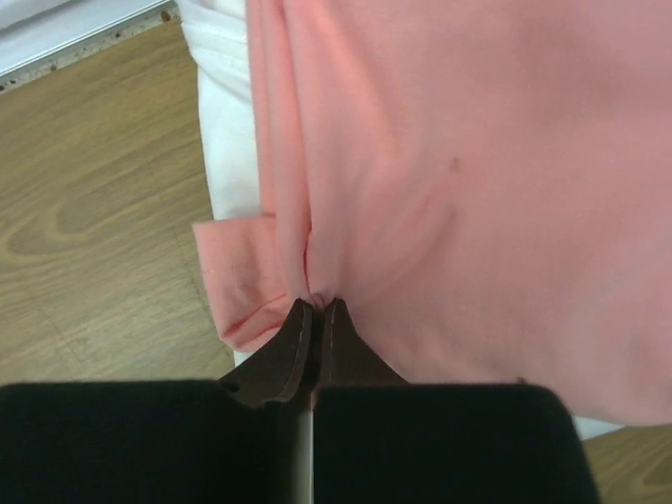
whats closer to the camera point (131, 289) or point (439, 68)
point (439, 68)
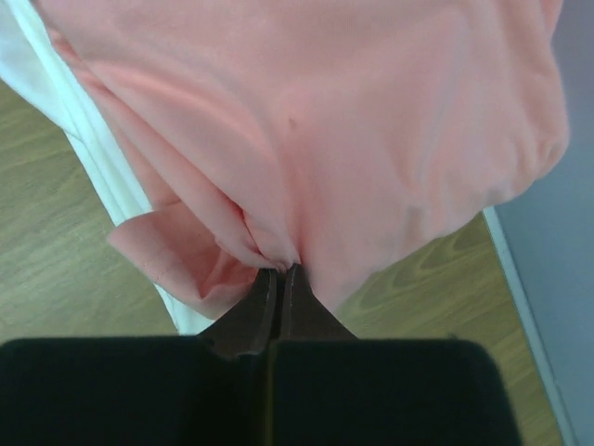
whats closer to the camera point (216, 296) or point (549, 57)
point (216, 296)
